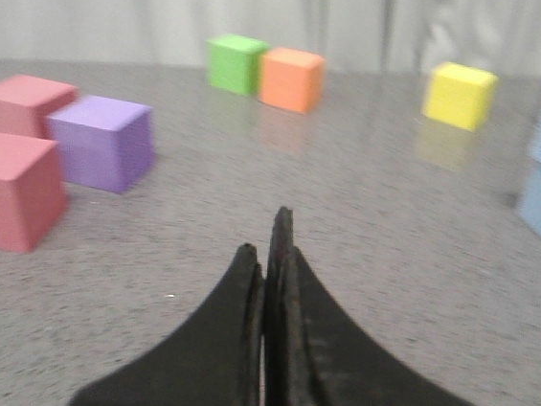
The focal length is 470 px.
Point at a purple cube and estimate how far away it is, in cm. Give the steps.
Location: (101, 133)
Edge pixels: (50, 133), (152, 152)
Size in the image = √((152 − 50)² + (152 − 133)²) = 104 px
Physical size ≈ 8.8 cm
Depth = focal length × physical size / size in the image = 470 × 8.8 / 104 = 39.8 cm
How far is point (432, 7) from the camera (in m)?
0.762
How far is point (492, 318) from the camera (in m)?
0.315
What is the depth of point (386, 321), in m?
0.305
